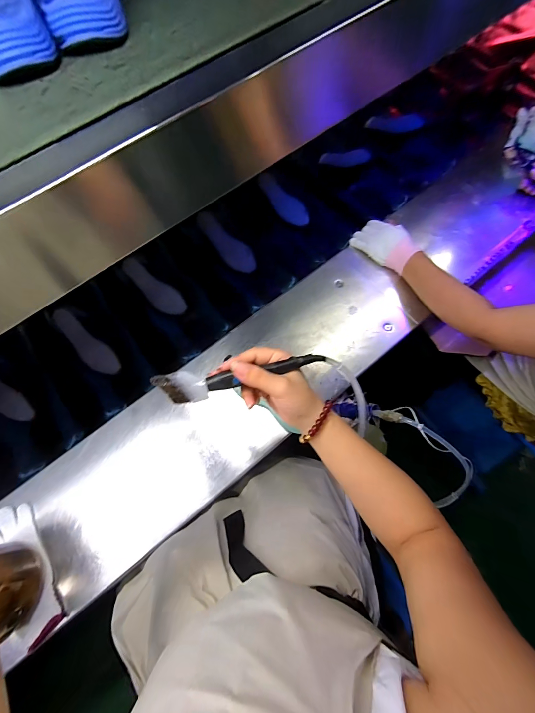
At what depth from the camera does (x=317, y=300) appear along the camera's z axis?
26.07 inches

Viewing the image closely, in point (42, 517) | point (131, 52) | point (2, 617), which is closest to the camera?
point (131, 52)

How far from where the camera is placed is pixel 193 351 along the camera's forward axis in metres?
0.68

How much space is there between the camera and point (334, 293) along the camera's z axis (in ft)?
2.18

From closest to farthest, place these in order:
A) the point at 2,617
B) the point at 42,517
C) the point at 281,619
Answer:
the point at 281,619, the point at 2,617, the point at 42,517

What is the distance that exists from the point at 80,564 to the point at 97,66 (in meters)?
0.67

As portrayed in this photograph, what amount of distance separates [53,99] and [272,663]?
1.635ft

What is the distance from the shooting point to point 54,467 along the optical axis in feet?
1.85

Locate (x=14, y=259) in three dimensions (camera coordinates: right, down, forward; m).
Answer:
(-0.432, -0.166, 0.528)

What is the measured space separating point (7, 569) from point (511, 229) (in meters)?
1.22

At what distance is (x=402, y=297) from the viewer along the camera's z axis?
65.4cm

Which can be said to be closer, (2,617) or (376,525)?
(376,525)

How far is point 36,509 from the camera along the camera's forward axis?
530mm

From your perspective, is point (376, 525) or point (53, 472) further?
point (53, 472)

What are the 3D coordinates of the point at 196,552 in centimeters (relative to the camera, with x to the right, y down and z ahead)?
(-9.6, 26.4, 41.8)

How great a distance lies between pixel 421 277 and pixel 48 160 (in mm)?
611

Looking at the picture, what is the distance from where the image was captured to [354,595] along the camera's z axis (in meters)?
0.40

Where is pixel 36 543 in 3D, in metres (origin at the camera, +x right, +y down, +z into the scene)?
(-0.379, 0.306, 0.508)

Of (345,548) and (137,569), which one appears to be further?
(137,569)

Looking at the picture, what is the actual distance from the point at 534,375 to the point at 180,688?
27.84 inches

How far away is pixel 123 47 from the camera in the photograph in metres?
0.31

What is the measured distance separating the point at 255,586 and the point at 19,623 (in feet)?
1.40

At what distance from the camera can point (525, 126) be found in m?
0.77
